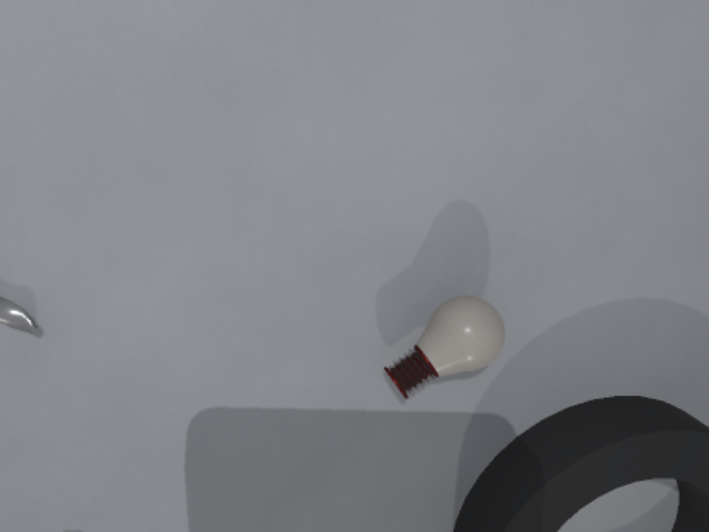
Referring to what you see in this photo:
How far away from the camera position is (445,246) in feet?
0.631

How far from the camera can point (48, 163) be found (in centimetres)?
15.9

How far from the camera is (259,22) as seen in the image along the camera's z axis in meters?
0.163

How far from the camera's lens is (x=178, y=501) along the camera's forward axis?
0.193 meters

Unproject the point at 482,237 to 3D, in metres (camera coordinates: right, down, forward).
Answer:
(0.038, -0.008, 0.195)

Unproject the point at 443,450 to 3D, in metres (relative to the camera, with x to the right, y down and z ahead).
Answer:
(0.030, 0.063, 0.213)

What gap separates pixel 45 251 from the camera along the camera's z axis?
16.4 cm

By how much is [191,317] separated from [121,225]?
0.032 m

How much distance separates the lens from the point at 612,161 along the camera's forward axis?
0.199 metres

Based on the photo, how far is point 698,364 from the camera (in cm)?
22.9

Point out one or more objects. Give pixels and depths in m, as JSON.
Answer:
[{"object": "bulb", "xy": [452, 342], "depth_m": 0.180}]

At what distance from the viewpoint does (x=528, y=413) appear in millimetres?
217
